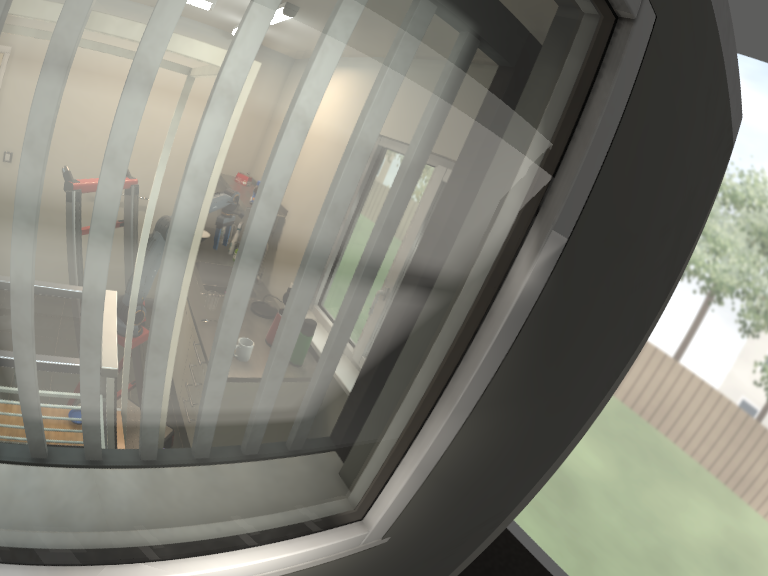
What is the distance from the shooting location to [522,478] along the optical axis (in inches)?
36.56

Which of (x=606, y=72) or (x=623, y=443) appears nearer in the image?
(x=606, y=72)

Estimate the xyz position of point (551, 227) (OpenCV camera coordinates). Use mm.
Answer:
(180, -65, 396)

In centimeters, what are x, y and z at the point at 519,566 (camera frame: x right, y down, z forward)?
(98.5, 202.4, 226.8)

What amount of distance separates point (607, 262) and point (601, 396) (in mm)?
646

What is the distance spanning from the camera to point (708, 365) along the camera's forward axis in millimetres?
1952

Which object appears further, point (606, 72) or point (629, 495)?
point (629, 495)

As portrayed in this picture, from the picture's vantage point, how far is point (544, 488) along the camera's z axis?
271.9 centimetres

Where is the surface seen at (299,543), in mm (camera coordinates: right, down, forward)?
(-120, 364, 475)

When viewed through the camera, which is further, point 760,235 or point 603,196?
point 760,235

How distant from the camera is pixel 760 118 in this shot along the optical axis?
168.1 centimetres

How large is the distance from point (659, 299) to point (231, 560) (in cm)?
111.5

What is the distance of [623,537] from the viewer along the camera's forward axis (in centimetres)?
213.4

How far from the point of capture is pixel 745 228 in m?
1.82

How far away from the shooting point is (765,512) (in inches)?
54.94

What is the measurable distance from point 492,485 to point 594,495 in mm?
2373

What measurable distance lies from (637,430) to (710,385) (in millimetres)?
614

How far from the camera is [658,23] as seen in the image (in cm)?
34.0

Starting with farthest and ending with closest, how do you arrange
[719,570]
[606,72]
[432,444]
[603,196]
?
[719,570], [432,444], [603,196], [606,72]

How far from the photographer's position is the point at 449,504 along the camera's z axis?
26.85 inches

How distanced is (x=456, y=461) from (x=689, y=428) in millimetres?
2476

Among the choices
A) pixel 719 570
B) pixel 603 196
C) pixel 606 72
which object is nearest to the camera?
pixel 606 72

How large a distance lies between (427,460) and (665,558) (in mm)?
2902
